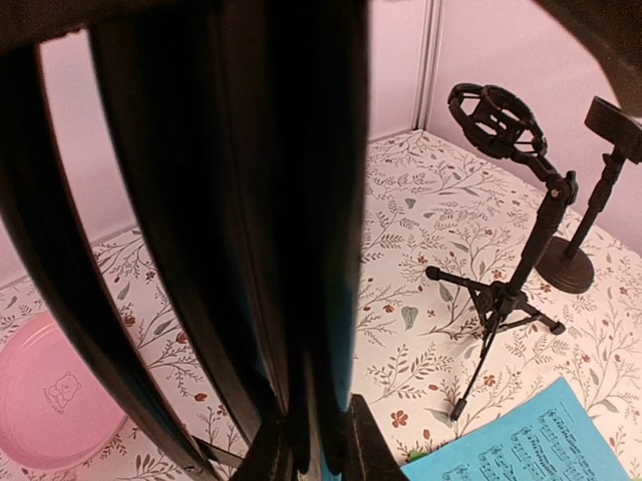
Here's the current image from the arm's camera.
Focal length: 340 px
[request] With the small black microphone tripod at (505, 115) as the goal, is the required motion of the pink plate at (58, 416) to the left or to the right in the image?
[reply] right
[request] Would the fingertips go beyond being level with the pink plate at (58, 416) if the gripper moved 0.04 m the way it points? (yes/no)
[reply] no
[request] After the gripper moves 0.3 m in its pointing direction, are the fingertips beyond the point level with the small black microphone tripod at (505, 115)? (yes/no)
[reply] yes
